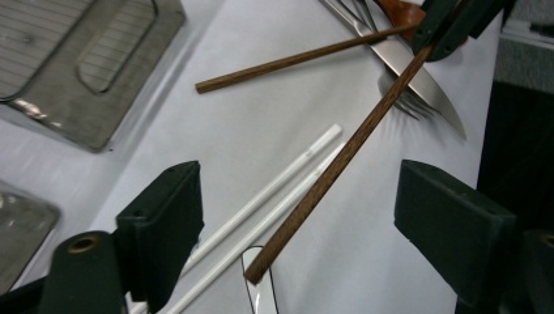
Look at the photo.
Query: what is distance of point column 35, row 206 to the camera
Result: 181 mm
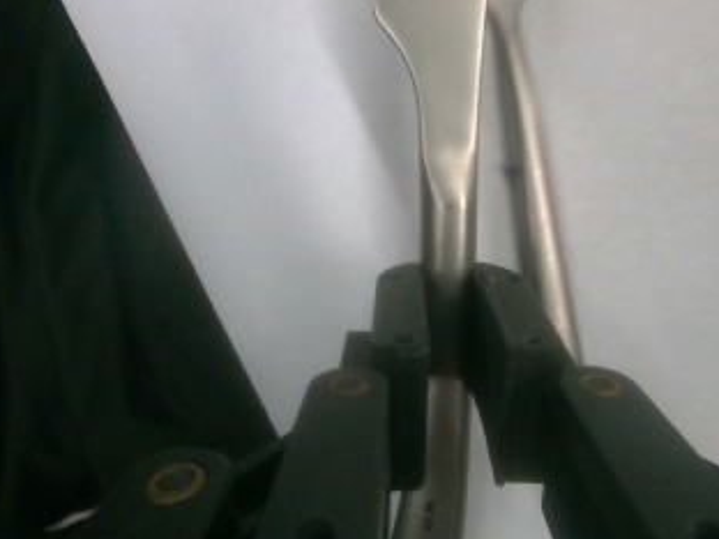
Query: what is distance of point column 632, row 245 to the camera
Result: 124 mm
